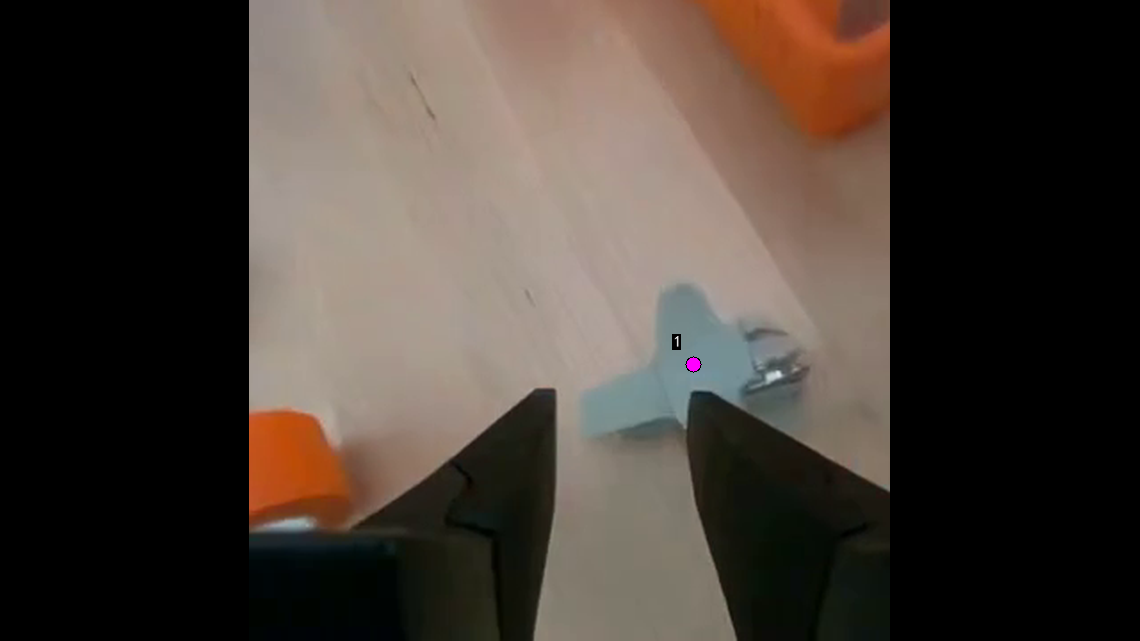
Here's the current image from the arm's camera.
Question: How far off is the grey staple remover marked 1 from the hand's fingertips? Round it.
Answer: About 5 cm

